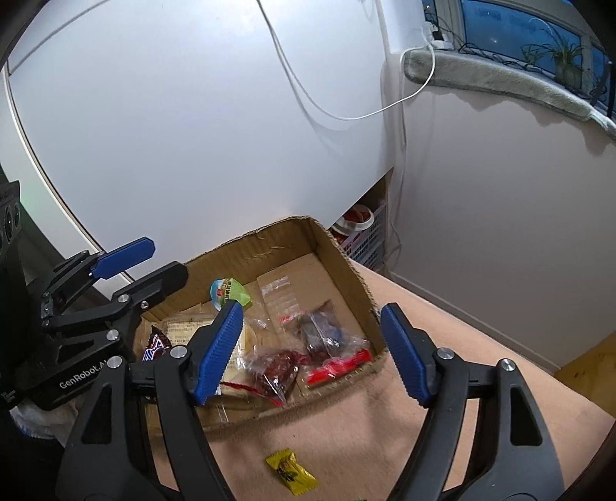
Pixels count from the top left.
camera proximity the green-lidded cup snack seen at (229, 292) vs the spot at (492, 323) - The green-lidded cup snack seen at (229, 292).
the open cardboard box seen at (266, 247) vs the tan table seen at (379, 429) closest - The tan table.
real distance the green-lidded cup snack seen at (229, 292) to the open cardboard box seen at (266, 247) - 2.6 inches.
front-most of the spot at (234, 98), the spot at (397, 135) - The spot at (234, 98).
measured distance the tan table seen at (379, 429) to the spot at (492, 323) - 31.6 inches.
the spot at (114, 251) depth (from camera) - 5.5 inches.
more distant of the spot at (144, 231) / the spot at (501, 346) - The spot at (144, 231).
